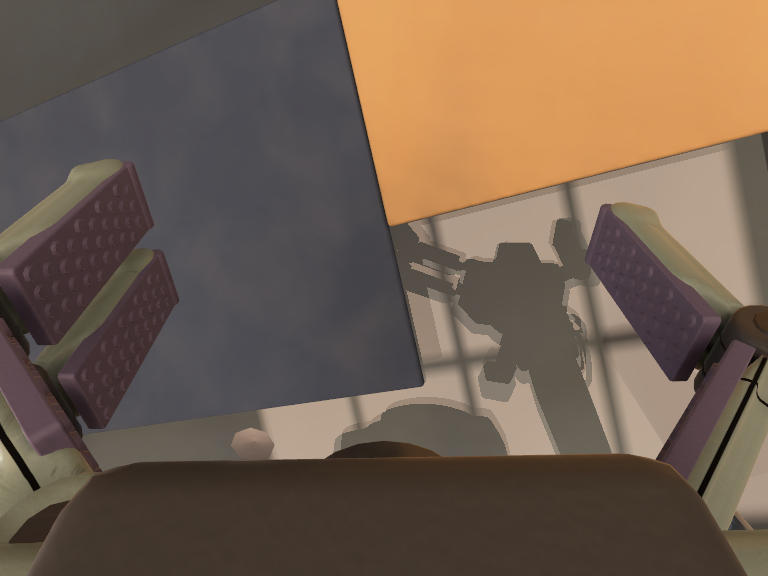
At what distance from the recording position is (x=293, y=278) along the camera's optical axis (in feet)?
0.80

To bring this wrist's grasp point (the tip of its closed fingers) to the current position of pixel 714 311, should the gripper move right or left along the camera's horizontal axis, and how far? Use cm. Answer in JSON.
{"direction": "right", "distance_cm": 6.6}

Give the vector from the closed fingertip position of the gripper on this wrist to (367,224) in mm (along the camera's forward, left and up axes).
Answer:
(97, 6, 16)

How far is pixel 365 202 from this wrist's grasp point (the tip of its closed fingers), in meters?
0.10

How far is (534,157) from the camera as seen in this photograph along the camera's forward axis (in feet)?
0.67

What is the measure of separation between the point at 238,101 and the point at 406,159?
0.09 meters

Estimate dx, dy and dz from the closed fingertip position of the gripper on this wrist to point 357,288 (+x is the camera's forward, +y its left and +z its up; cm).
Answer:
(10.2, 1.1, -1.5)

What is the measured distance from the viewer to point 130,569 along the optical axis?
1.9 centimetres

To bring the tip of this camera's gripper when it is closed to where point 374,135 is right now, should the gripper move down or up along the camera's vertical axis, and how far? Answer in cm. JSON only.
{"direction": "up", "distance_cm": 5.7}

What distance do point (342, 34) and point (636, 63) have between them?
0.421 feet

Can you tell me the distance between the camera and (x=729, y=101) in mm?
182

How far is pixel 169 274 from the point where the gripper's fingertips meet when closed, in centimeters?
6.1

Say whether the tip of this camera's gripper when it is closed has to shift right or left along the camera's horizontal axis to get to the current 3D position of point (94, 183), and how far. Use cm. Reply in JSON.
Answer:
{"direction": "left", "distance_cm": 6.3}

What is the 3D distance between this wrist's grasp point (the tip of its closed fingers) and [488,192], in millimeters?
97

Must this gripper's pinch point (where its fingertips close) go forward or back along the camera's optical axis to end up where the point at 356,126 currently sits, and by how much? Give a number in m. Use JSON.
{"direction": "forward", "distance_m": 0.093}

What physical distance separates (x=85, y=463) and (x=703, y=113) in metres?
0.23

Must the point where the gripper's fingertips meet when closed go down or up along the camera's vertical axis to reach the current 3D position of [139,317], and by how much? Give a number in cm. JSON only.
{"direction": "down", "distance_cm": 2.3}

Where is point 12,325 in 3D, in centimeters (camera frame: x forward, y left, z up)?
(8.5, 6.7, -0.7)

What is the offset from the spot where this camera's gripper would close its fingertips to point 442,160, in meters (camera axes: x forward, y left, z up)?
(0.083, -0.029, 0.043)

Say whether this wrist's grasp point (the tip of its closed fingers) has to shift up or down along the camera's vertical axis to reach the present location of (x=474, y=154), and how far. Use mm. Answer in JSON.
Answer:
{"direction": "up", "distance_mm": 45}
